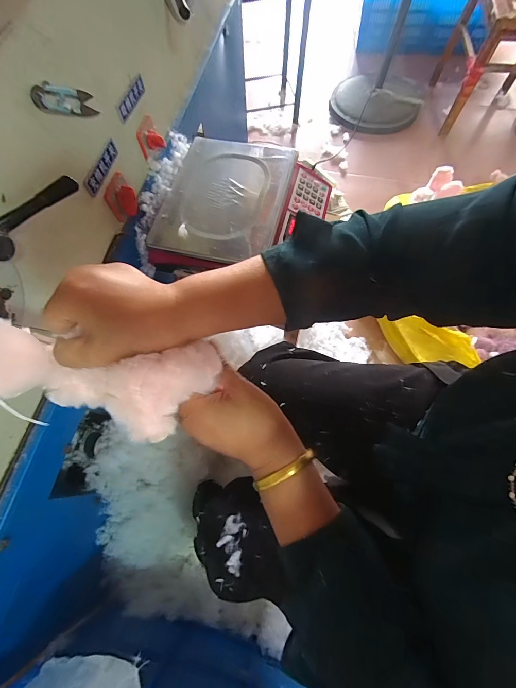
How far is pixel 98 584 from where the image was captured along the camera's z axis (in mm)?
666

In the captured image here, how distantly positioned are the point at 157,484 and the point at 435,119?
190.4cm

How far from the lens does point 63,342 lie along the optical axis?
9.38 inches

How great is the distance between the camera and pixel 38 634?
50.9cm

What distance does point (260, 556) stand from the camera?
393 mm

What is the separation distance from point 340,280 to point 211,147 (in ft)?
1.759

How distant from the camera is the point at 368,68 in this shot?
166.4 centimetres

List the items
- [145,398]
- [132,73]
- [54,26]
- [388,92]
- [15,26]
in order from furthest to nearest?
1. [388,92]
2. [132,73]
3. [54,26]
4. [15,26]
5. [145,398]

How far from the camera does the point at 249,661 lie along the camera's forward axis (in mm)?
649

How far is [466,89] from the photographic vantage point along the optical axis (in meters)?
1.241

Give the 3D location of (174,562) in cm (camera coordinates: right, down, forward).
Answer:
(-19.9, 51.9, 73.6)

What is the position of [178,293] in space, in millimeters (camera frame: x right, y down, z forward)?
(-63, -41, 248)

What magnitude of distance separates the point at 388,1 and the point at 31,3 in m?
1.881

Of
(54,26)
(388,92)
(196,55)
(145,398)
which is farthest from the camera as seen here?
(388,92)

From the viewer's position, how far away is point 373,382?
1.429 feet

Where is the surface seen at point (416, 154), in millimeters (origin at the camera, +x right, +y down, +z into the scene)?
(721, -862, 1409)

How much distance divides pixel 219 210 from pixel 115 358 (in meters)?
0.437

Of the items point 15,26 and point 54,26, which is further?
point 54,26

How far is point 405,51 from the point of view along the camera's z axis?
1.638 metres

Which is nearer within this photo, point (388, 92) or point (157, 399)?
point (157, 399)

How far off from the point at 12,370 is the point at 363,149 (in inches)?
63.34

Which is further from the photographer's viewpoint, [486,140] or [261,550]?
[486,140]

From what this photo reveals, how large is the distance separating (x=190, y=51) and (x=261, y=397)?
819mm
